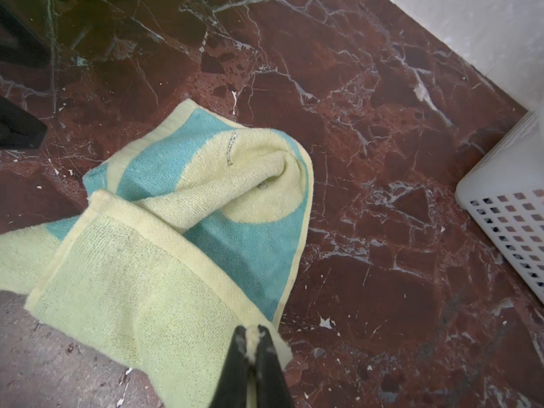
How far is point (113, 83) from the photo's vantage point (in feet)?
0.698

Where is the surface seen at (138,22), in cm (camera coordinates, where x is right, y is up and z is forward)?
(-14.6, 18.4, 23.7)

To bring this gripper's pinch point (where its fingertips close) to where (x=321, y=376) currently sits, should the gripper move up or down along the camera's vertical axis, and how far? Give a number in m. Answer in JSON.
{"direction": "down", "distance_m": 0.086}

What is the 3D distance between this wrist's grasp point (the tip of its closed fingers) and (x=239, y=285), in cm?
9.8

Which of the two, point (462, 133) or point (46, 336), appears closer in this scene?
point (46, 336)

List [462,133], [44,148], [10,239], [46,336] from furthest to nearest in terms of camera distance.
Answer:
[462,133] > [44,148] > [46,336] > [10,239]

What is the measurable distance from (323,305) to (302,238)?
0.059m

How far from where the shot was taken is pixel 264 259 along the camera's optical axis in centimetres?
20.4

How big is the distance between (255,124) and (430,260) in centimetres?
22.5

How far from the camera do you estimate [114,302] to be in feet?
0.465

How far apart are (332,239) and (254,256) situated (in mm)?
81

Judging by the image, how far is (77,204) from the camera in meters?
0.178

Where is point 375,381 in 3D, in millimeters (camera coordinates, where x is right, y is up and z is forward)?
(89, -145, 210)

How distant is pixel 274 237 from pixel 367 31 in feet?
0.972

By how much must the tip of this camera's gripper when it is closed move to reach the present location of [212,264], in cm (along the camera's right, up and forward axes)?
(-3.2, 1.1, 6.5)

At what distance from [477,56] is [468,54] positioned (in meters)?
0.012

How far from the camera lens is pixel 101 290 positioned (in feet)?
0.450

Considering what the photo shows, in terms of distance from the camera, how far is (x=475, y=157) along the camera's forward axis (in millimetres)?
312

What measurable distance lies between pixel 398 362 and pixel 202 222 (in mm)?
212

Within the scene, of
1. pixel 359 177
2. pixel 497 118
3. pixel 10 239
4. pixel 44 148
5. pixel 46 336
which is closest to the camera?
pixel 10 239

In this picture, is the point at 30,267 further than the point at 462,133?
No

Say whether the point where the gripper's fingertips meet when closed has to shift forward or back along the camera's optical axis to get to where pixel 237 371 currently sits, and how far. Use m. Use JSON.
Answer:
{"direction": "back", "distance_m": 0.025}

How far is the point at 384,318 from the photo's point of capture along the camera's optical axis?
0.227 meters

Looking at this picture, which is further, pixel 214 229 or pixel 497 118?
pixel 497 118

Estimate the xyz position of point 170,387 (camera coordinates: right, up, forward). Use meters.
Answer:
(-0.067, -0.114, 0.145)

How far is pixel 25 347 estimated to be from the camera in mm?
147

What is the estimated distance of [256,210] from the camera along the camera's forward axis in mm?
206
